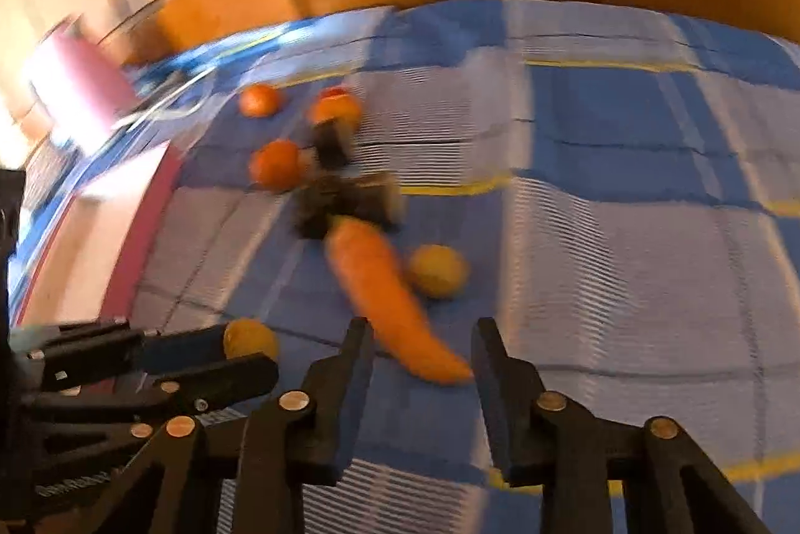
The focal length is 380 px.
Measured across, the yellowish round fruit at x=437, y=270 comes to 29 mm.
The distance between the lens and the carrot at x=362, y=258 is 184 mm.
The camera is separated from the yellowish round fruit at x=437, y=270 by 178 mm.
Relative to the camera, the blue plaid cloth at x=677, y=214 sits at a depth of 185 mm.
